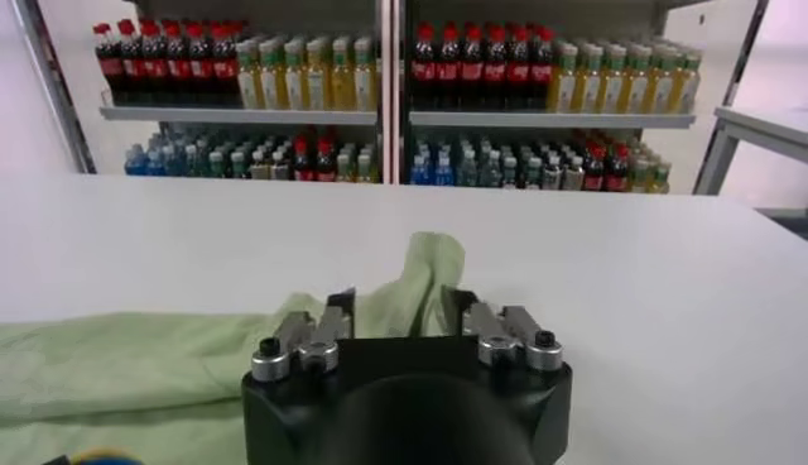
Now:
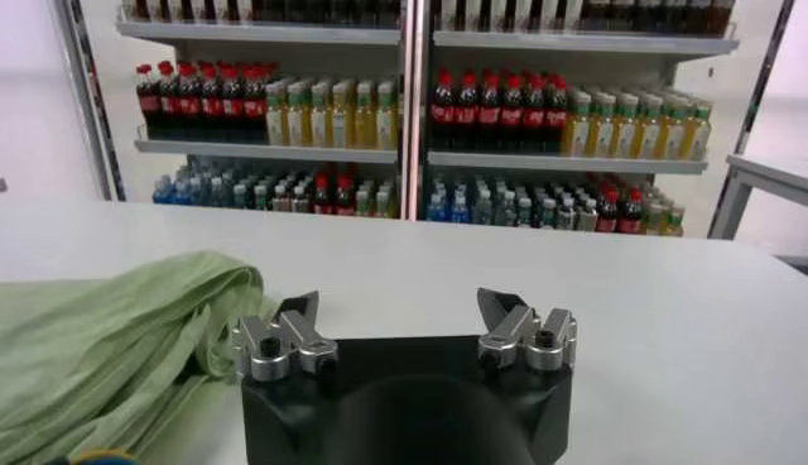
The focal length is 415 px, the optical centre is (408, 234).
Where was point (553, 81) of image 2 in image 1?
[538, 33]
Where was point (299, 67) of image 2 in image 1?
[271, 24]
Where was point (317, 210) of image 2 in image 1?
[297, 176]
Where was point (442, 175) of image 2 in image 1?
[425, 135]
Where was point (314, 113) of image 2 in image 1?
[289, 73]
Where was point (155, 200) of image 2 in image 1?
[128, 170]
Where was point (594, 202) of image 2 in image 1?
[580, 160]
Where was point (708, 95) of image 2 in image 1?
[698, 44]
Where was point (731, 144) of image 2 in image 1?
[720, 96]
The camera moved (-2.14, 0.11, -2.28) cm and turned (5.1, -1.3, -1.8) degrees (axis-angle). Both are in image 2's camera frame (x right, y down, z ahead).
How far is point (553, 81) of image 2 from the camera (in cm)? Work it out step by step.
Same point in image 1: (538, 33)
Lens distortion: small
Without the rotation = (538, 33) rotated by (-5.1, 1.3, 1.8) degrees = (549, 80)
Parallax in x = 549 − 553 = -4 px, too small to triangulate
Estimated depth ≈ 129.0 cm
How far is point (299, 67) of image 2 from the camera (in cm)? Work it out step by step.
Same point in image 1: (271, 24)
Lens distortion: small
Without the rotation = (271, 24) rotated by (-5.1, 1.3, 1.8) degrees = (292, 66)
Parallax in x = 292 − 299 = -7 px, too small to triangulate
Estimated depth ≈ 155.9 cm
